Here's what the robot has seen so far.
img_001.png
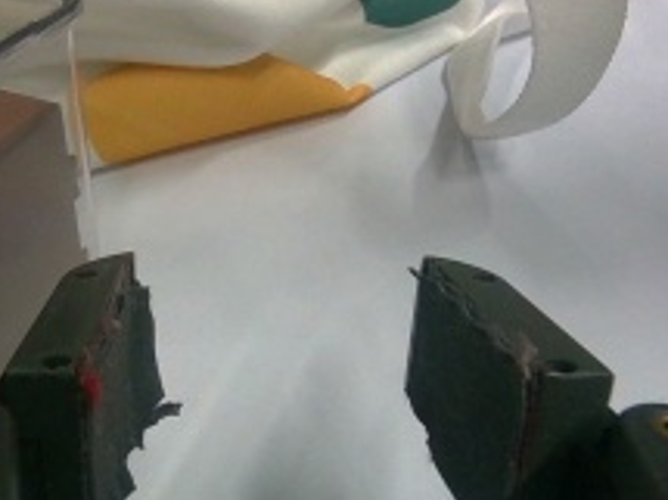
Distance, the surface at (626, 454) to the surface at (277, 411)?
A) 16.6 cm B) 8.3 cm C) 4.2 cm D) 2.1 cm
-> B
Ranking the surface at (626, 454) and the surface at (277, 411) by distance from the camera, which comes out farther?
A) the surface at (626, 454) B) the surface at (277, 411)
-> B
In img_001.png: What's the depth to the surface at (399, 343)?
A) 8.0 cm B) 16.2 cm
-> B
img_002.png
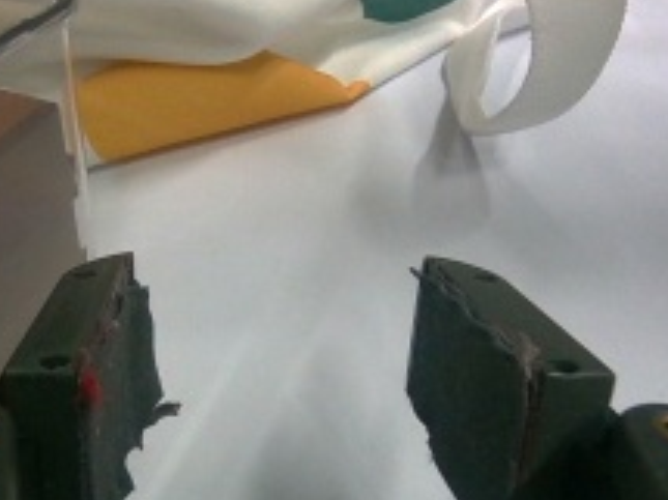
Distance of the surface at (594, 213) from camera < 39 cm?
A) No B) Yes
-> B
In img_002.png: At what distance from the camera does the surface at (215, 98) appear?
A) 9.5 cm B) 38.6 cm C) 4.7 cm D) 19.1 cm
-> D
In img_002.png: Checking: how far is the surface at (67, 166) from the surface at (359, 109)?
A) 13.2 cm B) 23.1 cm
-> A
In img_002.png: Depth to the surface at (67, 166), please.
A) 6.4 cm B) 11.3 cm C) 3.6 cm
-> B
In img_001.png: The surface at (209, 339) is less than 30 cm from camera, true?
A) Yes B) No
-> A
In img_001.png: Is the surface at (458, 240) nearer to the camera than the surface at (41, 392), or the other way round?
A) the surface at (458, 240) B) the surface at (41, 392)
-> B
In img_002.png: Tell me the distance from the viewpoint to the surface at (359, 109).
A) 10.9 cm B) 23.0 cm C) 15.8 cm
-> B
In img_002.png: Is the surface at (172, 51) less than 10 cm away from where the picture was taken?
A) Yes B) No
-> B
